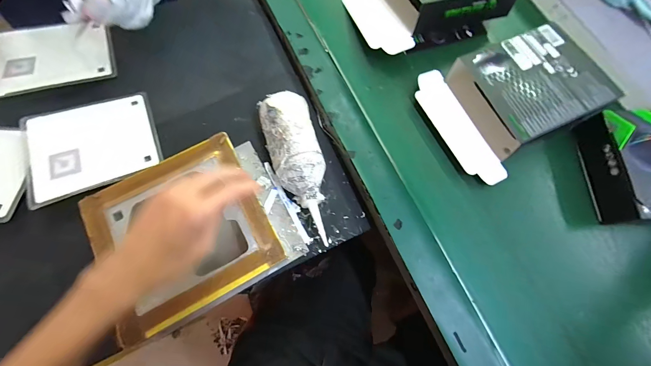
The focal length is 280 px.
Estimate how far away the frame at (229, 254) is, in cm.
36.0
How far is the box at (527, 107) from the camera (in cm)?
43.2
